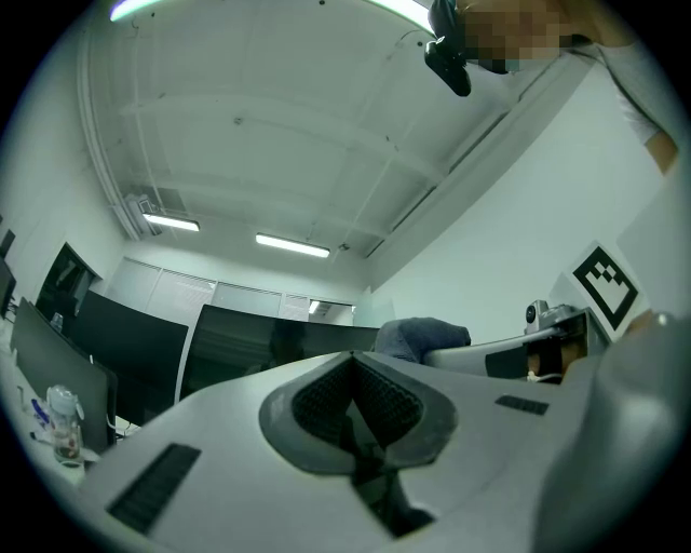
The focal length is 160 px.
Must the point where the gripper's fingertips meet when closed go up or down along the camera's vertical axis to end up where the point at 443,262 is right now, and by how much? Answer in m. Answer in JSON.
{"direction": "up", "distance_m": 0.168}

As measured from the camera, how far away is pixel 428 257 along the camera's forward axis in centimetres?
202.3

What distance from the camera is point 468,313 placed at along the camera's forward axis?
136.5 cm

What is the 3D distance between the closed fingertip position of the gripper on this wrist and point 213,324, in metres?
0.24

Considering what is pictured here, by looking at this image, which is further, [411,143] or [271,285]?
[271,285]

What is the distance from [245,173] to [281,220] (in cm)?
108.3

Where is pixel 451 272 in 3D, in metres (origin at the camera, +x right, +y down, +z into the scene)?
(1.155, 0.001, 1.643)

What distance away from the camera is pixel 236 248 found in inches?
109.70

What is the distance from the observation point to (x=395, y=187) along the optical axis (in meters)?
2.45

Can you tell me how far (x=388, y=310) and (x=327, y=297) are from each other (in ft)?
3.84

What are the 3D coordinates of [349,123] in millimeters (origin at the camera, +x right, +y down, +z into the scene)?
(10, -1702, 1473)

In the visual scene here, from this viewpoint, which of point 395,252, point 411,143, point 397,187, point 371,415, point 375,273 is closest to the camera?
point 371,415

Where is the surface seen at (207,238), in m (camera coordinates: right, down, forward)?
(-2.790, -0.686, 2.611)

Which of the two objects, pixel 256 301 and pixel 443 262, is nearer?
pixel 443 262

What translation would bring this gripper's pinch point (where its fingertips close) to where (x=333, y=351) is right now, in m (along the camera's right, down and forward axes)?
(-0.035, 0.089, 0.165)

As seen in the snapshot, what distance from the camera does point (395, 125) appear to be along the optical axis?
158.1 cm

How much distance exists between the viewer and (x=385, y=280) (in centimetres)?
311.4

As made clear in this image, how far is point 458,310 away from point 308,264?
273.2cm

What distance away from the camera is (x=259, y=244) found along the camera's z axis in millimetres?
3036

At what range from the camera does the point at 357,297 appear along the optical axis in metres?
3.35

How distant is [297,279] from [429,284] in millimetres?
2275

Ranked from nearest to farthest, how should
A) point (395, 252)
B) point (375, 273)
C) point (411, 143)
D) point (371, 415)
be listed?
point (371, 415) < point (411, 143) < point (395, 252) < point (375, 273)

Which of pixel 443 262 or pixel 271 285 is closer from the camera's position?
pixel 443 262

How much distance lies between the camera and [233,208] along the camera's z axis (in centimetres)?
260.8

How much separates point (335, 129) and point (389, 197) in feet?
4.70

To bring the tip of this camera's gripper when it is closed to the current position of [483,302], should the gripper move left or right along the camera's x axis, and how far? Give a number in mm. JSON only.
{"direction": "right", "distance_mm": 1242}

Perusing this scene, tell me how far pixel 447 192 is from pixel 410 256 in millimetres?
1165
